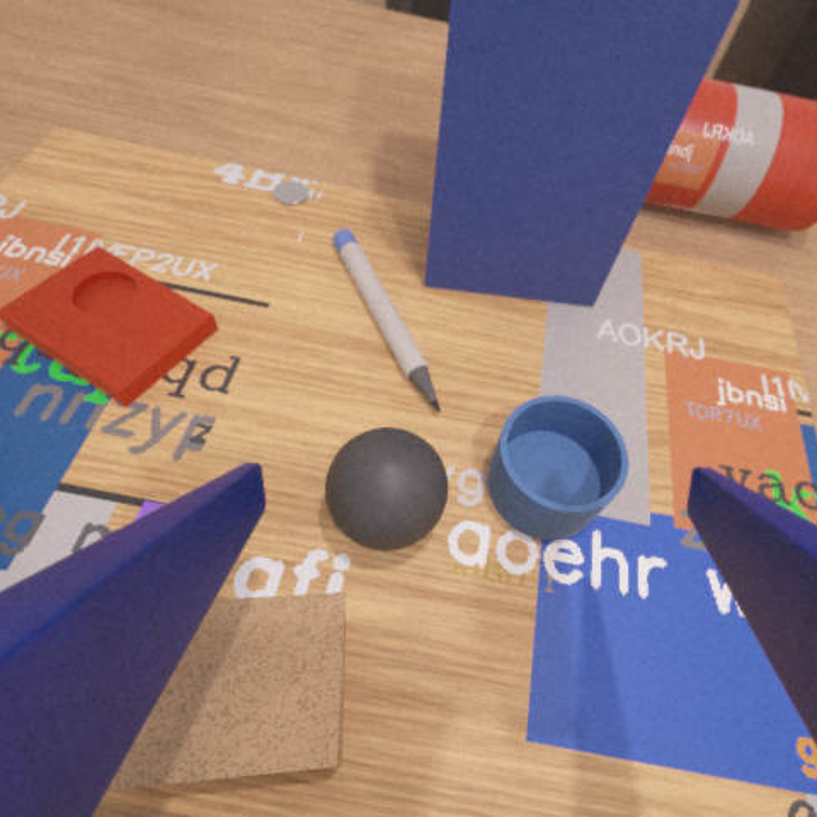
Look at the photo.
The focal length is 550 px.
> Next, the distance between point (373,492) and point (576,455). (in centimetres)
9.2 centimetres
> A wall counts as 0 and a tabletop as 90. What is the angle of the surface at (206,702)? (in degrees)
63°
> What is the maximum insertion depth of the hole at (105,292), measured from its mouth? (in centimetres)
0.4 centimetres
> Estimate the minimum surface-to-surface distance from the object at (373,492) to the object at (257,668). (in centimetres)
1.8 centimetres
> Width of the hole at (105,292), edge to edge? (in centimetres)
2.5 centimetres
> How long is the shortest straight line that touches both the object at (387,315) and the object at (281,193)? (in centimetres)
3.6 centimetres
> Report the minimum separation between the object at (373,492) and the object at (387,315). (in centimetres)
2.7 centimetres
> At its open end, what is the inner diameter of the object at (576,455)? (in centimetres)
4.2 centimetres
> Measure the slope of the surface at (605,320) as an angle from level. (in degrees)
0°
